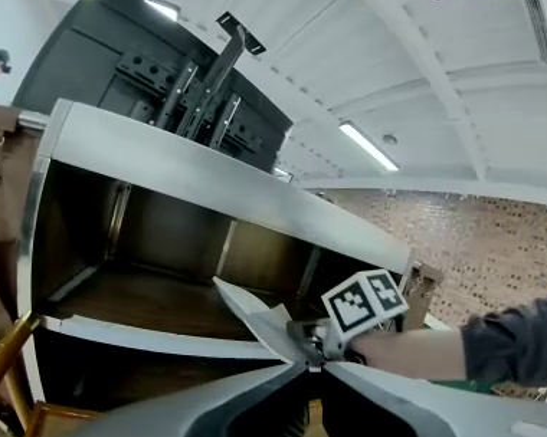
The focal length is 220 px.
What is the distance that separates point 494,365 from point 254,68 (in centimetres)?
345.4

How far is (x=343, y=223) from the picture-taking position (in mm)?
385

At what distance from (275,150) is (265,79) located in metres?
2.282

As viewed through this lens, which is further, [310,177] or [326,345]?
[310,177]

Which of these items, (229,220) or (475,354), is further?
(229,220)

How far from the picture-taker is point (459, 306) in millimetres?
2042

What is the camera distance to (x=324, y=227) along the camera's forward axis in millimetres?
374

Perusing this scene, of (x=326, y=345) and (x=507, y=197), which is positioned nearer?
(x=326, y=345)

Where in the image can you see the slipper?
[245,314]

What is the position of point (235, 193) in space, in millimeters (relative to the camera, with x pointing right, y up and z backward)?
(-54, 36, -316)

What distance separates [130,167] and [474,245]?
11.420 feet

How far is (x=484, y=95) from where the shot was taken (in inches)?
57.35

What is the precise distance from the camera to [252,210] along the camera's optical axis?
12.92 inches

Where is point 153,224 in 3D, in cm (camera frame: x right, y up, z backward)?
(-38.3, -1.1, -67.6)

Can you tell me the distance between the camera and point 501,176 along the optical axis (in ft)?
6.943

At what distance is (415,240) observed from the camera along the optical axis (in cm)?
301.6

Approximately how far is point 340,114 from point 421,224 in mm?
2184

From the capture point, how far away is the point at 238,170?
0.312 meters
